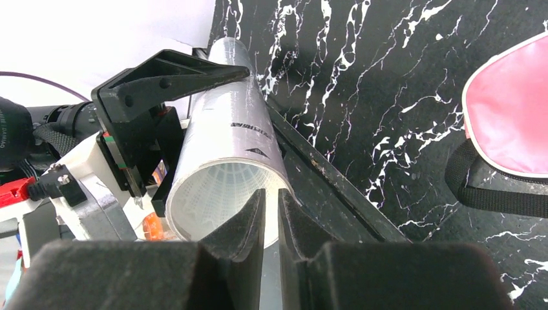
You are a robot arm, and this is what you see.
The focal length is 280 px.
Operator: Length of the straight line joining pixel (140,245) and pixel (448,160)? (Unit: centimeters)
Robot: It's about 30.8 centimeters.
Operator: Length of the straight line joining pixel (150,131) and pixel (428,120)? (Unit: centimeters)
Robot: It's about 26.9 centimeters.
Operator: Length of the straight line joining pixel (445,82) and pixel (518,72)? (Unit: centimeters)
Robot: It's about 6.3 centimeters.
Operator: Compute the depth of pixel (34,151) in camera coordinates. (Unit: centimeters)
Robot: 21.2 centimeters.
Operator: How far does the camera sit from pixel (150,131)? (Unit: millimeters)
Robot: I'd estimate 232 millimeters.
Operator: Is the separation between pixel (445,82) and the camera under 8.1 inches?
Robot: Nope.
